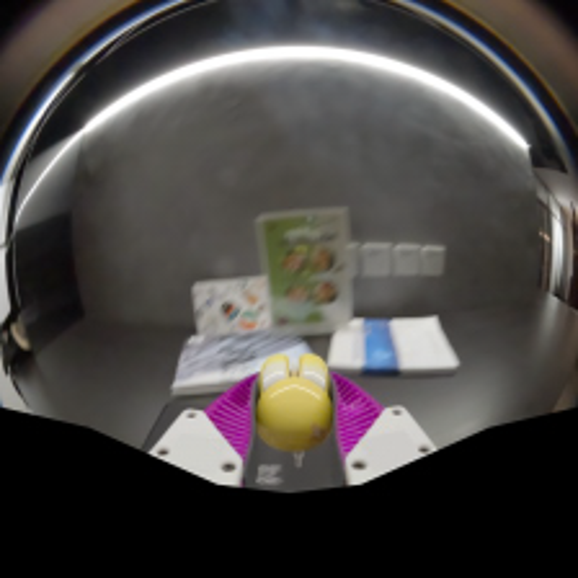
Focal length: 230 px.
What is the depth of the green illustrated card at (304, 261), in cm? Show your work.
Real size ≈ 31.1 cm
Opposite edges: (302, 213), (309, 334)
Size in pixels = √((309 − 302)² + (334 − 213)²) = 121 px
Depth = focal length × real size / size in pixels = 230 × 31.1 / 121 = 59.1 cm
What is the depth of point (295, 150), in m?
0.535
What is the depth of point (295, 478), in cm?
21.0
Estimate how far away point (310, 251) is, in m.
0.535
